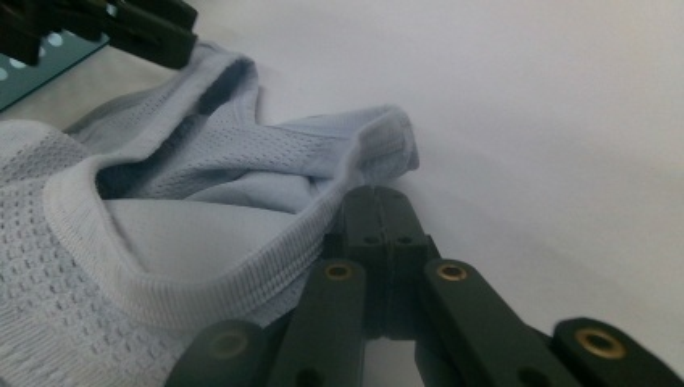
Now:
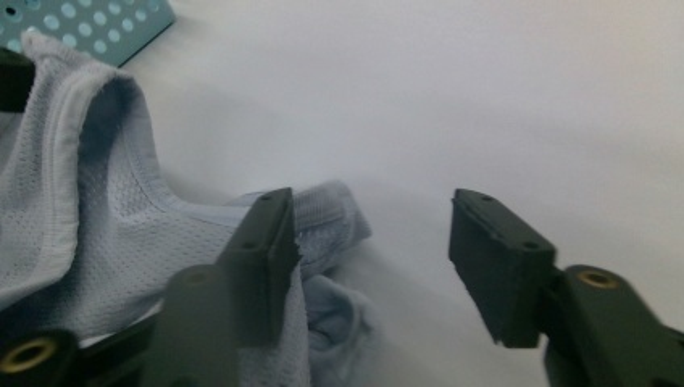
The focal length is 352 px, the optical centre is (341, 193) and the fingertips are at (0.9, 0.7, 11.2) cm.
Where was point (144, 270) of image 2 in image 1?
[216, 156]
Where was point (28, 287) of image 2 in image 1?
[114, 157]
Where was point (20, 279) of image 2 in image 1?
[108, 152]
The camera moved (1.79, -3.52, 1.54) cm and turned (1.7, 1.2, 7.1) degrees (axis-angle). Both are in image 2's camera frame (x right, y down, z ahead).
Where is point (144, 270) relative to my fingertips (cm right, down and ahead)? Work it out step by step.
Match in image 1: (216, 156)
Lens distortion: small
Corrected for the turn = (216, 156) rotated by (-1.7, -1.2, -7.1) degrees = (205, 183)
Shift in y = 183 - 270 = -87 px
Pixels from centre = 183 - 193 = -10 px
Depth = (focal length * move down - pixels from centre * move ahead) / shift = (352 * (-3.52) - (-10) * 1.54) / (-87) = (-1239.04 - (-15.4)) / (-87) = -1223.64 / (-87) = 14.1 cm
Right of the camera = (x - centre x) * depth / focal length = (144 - 341) * 14.1 / 352 = -7.9 cm
Down from the camera = (y - centre y) * depth / focal length = (270 - 193) * 14.1 / 352 = 3.1 cm
From the fingertips = (right, down, depth) - fingertips = (-7.9, 3.1, 14.1) - (0.9, 0.7, 11.2) = (-8.8, 2.4, 2.9) cm
Between the fingers? no
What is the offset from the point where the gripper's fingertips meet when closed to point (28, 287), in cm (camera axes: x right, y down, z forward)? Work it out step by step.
Match in image 1: (114, 157)
Lens distortion: small
Corrected for the turn = (114, 157) rotated by (-1.7, -1.2, -7.1) degrees = (102, 196)
Shift in y = 196 - 287 = -91 px
Pixels from centre = 196 - 193 = 3 px
Depth = (focal length * move down - pixels from centre * move ahead) / shift = (352 * (-3.52) - 3 * 1.54) / (-91) = (-1239.04 - 4.62) / (-91) = -1243.66 / (-91) = 13.7 cm
Right of the camera = (x - centre x) * depth / focal length = (28 - 341) * 13.7 / 352 = -12.2 cm
Down from the camera = (y - centre y) * depth / focal length = (287 - 193) * 13.7 / 352 = 3.7 cm
From the fingertips = (right, down, depth) - fingertips = (-12.2, 3.7, 13.7) - (0.9, 0.7, 11.2) = (-13.1, 3.0, 2.5) cm
Between the fingers? no
